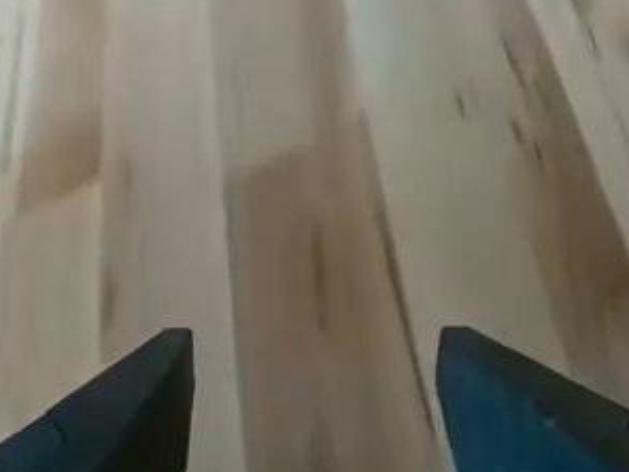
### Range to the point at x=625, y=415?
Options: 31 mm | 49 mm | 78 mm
78 mm

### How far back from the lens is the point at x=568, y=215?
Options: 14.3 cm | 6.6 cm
14.3 cm

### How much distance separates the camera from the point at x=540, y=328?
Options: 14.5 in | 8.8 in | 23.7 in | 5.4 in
5.4 in

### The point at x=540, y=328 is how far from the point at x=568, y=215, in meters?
0.024 m

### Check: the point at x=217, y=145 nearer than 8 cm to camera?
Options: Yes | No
No

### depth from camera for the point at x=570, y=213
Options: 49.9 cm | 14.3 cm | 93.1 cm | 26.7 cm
14.3 cm

